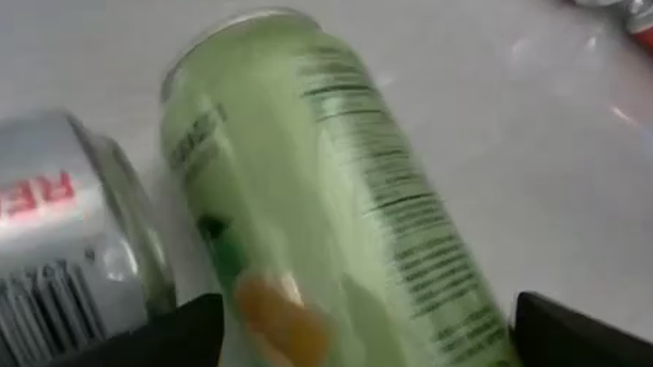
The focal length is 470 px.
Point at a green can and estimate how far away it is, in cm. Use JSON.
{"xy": [365, 308], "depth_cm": 9.1}
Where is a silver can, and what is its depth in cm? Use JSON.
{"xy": [10, 271], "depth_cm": 7.2}
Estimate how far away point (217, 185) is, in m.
0.10
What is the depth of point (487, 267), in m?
0.20
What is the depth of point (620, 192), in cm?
25.0
